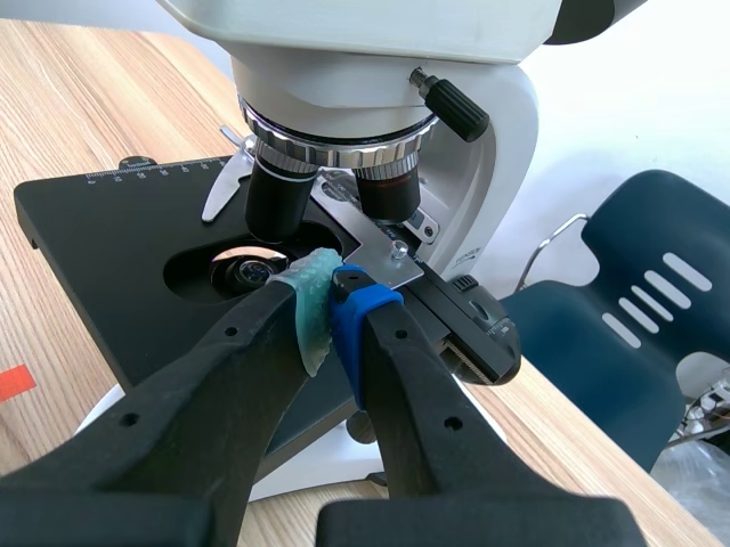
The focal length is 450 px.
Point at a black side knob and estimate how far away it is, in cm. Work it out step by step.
Position in the image: (454, 108)
Edge pixels: (413, 70), (482, 133)
Size in the image = √((482 − 413)² + (133 − 70)²) = 93 px
Physical size ≈ 2.6 cm
Depth = focal length × physical size / size in the image = 450 × 2.6 / 93 = 12.6 cm
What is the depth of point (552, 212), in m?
1.153
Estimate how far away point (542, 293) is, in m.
1.127
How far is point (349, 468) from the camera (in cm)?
28.1
